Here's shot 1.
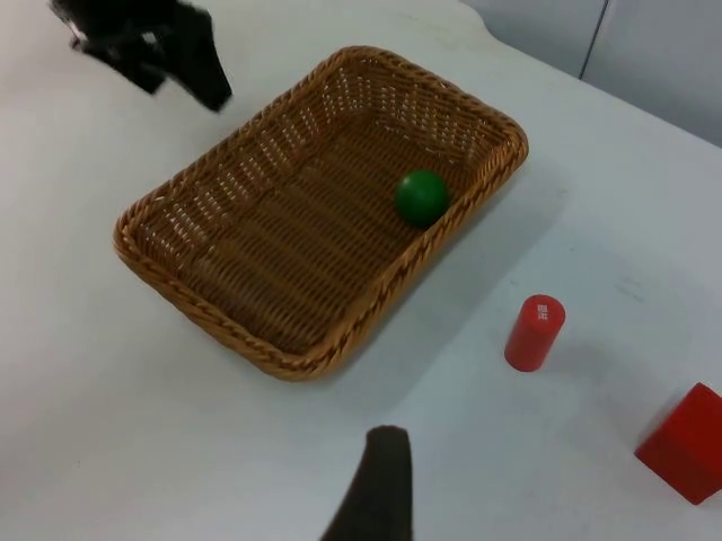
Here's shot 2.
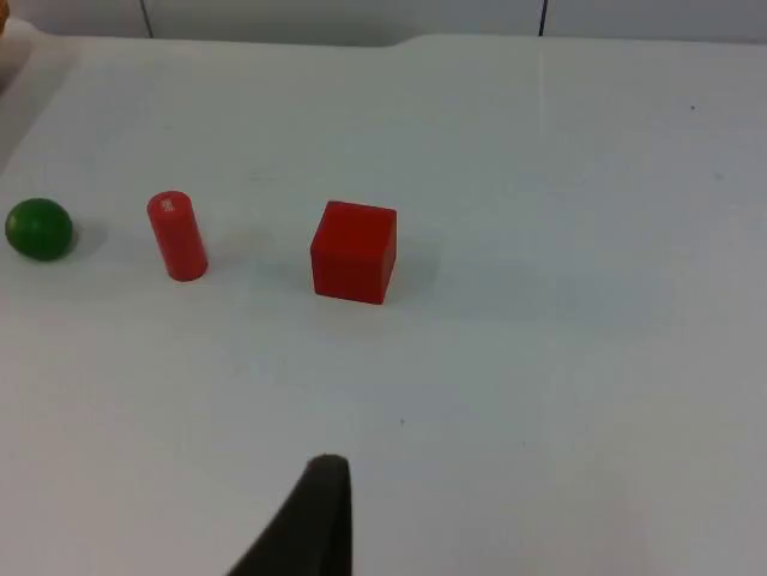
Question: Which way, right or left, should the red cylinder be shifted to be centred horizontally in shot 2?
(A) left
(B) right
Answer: B

